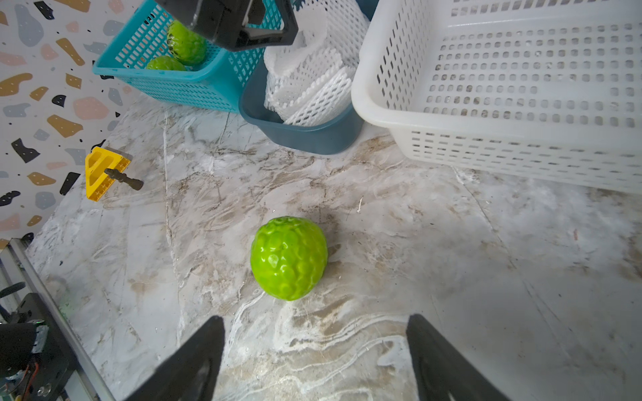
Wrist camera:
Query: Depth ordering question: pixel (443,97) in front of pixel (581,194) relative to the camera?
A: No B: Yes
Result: A
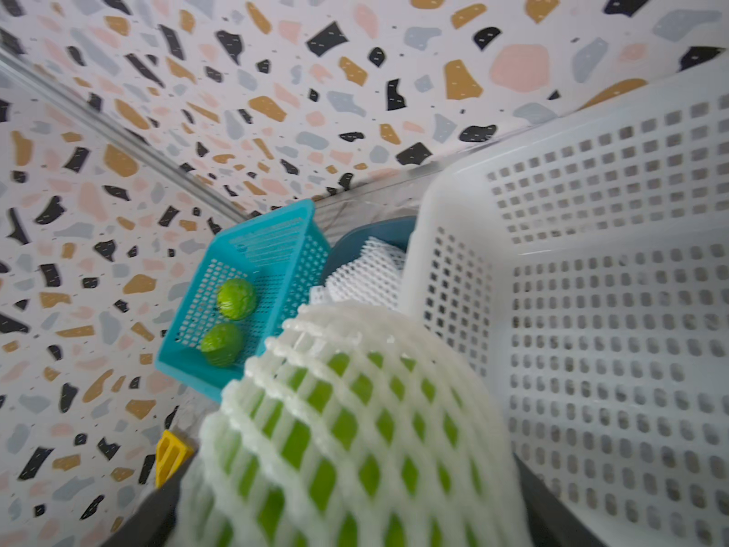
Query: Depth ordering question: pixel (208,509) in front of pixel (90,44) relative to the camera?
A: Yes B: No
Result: A
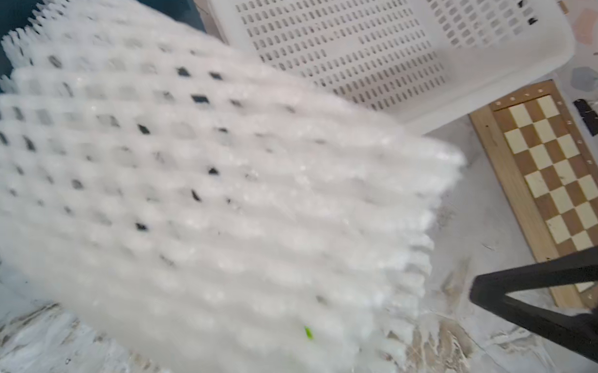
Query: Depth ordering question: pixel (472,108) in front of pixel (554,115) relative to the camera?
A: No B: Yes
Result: B
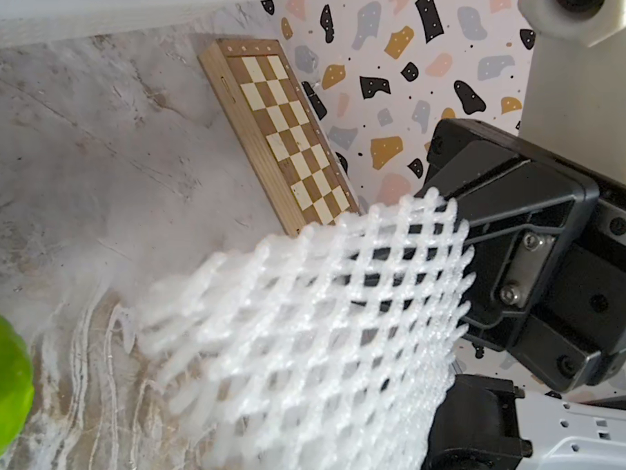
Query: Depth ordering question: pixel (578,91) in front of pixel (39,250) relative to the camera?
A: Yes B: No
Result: A
